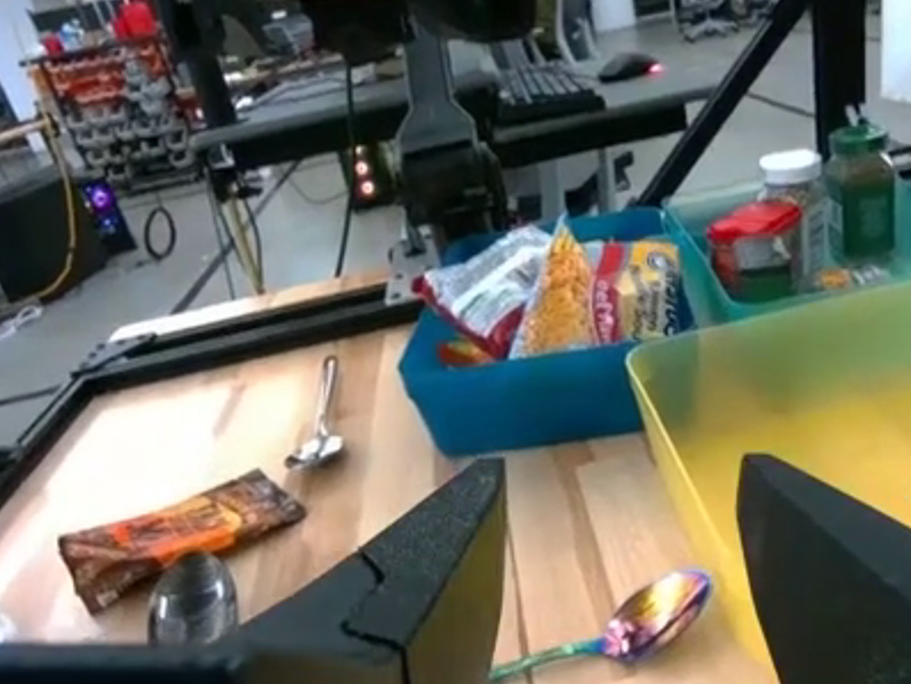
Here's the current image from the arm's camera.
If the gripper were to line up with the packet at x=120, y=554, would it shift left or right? To grasp the packet at x=120, y=554, the jaws have to slide left.
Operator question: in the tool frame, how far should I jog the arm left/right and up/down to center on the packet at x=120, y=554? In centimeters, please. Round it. To center the packet at x=120, y=554 on the tool axis, the gripper moves 25 centimeters left and 18 centimeters down.
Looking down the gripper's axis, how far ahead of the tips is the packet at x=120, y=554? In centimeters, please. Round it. The gripper's remaining advance to be level with the packet at x=120, y=554 is 24 centimeters.
